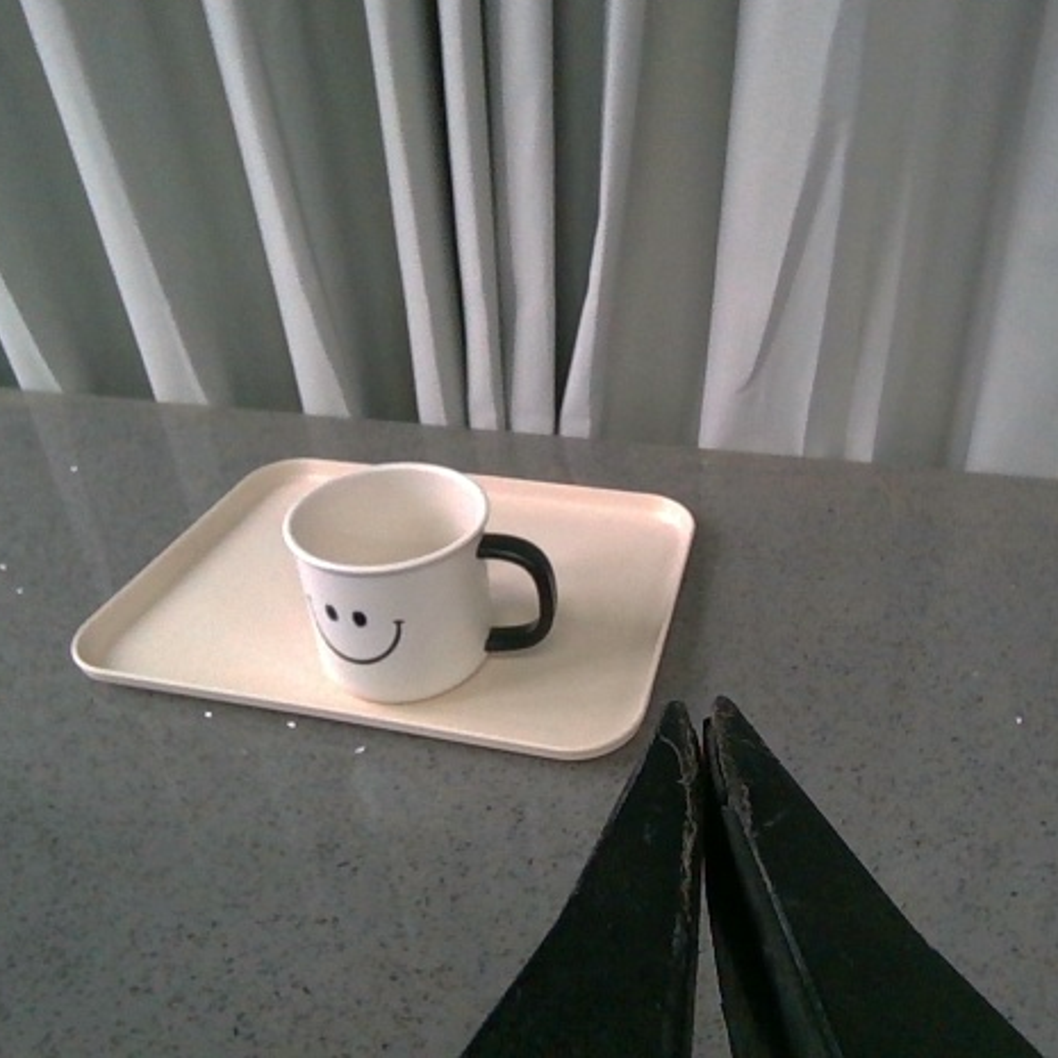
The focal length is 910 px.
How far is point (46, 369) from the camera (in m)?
0.761
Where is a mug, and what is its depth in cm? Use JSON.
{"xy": [415, 585], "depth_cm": 39.8}
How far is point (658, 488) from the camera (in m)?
0.629
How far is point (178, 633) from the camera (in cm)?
49.1
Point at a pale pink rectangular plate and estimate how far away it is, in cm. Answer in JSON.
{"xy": [208, 624], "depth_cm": 49.8}
